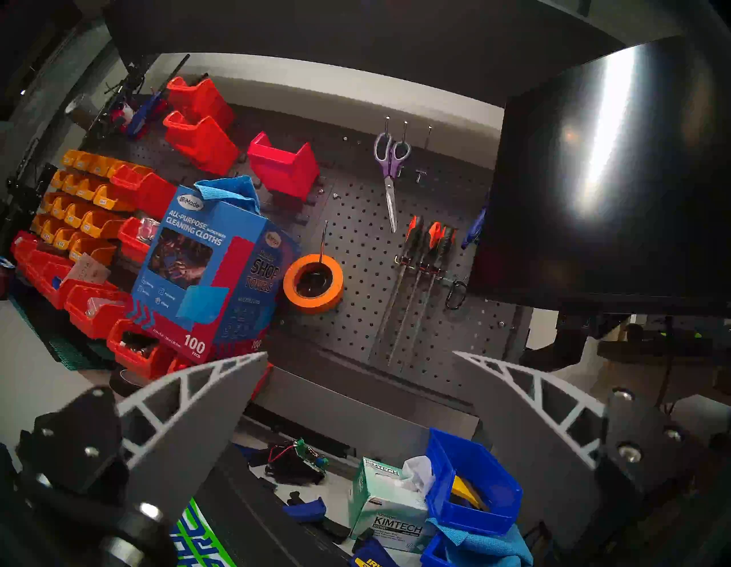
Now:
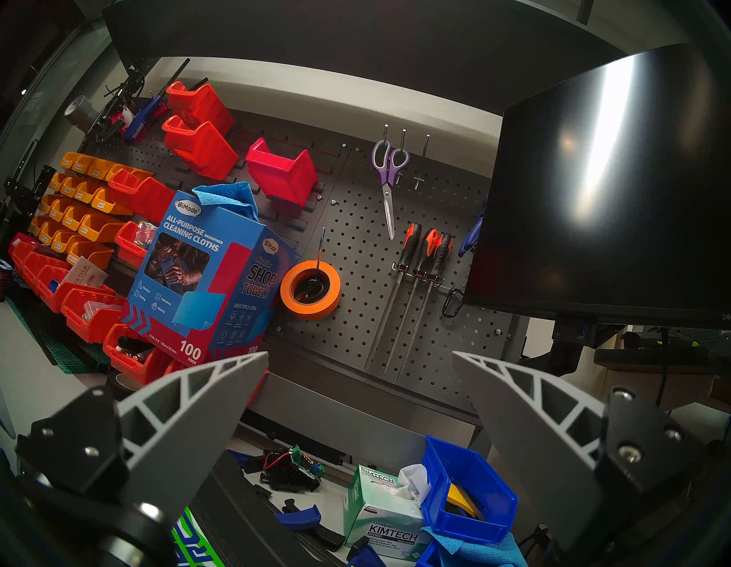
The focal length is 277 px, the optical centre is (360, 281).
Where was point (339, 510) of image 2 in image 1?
[343, 502]
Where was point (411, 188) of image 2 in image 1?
[413, 180]
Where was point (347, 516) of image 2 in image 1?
[352, 508]
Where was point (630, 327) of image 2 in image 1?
[633, 317]
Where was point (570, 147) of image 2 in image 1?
[573, 139]
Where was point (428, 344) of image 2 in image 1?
[431, 337]
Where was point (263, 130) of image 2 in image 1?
[264, 125]
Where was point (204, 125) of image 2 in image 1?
[205, 120]
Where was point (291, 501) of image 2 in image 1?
[296, 493]
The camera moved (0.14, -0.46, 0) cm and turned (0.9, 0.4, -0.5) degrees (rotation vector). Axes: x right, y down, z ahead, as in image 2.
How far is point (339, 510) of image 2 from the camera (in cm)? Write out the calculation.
In image 1: (343, 502)
Lens distortion: too large to triangulate
Estimated depth ≈ 41.2 cm
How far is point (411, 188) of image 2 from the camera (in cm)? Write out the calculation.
In image 1: (413, 180)
Lens distortion: small
Corrected for the turn = (413, 180) rotated by (-0.9, -0.4, 0.5) degrees = (412, 185)
Parallax in y = 185 - 188 = -3 px, too small to triangulate
Estimated depth ≈ 62.1 cm
